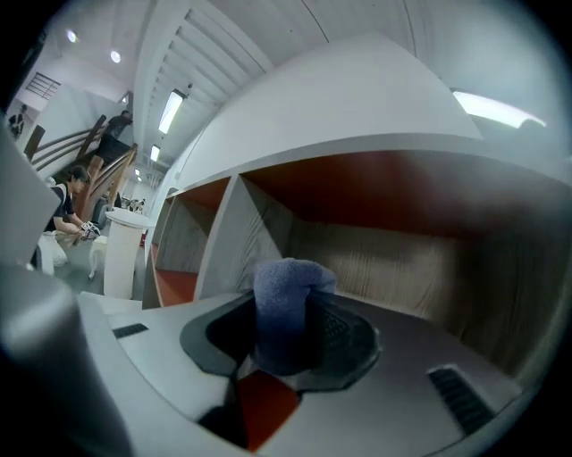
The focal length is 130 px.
Is point (x=304, y=245) nearer the camera than point (x=201, y=325), or is it the reverse?
Point (x=201, y=325)
Find the depth of point (x=398, y=280). Give it in mm. A rough figure will do.
125 mm
Identify whichever of point (x=185, y=145) and point (x=266, y=319) lies farther from the camera.
Point (x=185, y=145)
what is distance of point (x=214, y=283) to the camera
Give it in mm. A rough figure will do.
104 mm
the depth at point (x=218, y=151) (mm)? A rough figure will do.
626 mm
